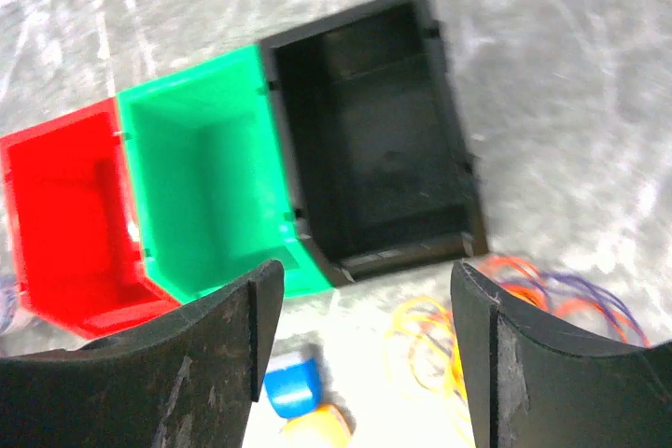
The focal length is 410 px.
[INFO] tool tip to the green bin seen at (216, 217) along axis: 157mm
[INFO] the green bin seen at (216, 217) side relative to gripper (left/right): left
[INFO] L/R of the small blue block w.r.t. gripper: left
[INFO] the red plastic bin seen at (87, 288) distance (gripper tips): 332mm
[INFO] range to the black bin seen at (378, 159) from gripper tips: 201mm
[INFO] tool tip to the small blue block along axis: 28mm
